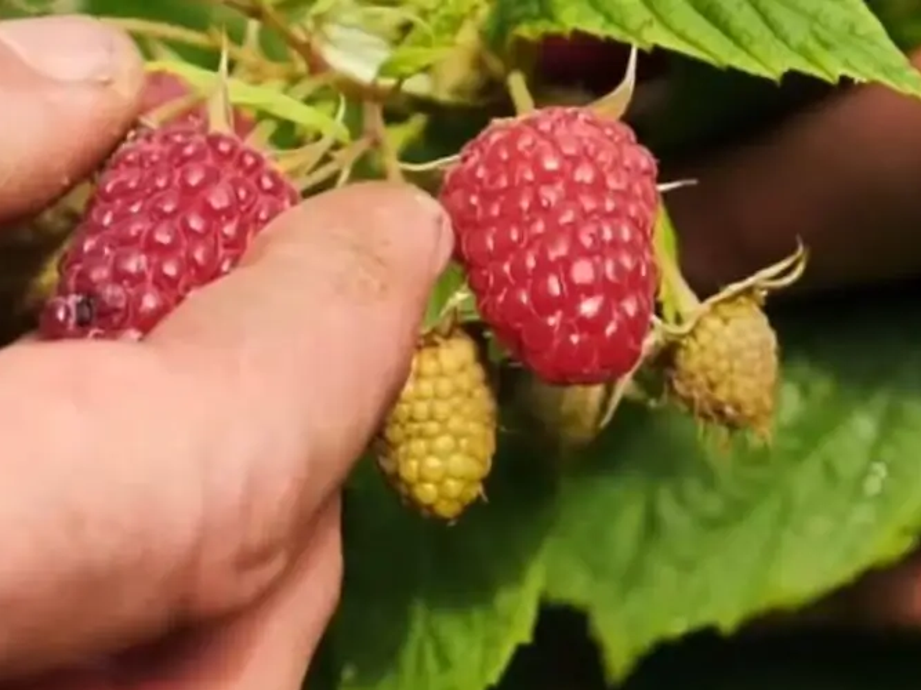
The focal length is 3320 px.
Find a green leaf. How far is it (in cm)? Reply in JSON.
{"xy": [837, 449], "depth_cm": 32.0}
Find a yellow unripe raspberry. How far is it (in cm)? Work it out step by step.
Position in the image: (442, 427)
Opposite edges: (431, 515), (454, 327)
Size in pixels = √((454 - 431)² + (515 - 327)²) = 189 px
True size ≈ 1.6 cm
Distance from the camera = focal length × true size / size in pixels = 3320 × 1.6 / 189 = 28.1 cm
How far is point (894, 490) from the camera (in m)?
0.314
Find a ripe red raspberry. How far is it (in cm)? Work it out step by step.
Position in the image: (558, 242)
Opposite edges: (535, 111), (590, 382)
Size in pixels = √((590 - 535)² + (382 - 111)²) = 277 px
True size ≈ 2.2 cm
Distance from the camera = focal length × true size / size in pixels = 3320 × 2.2 / 277 = 26.4 cm
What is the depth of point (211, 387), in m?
0.259
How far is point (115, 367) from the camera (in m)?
0.258
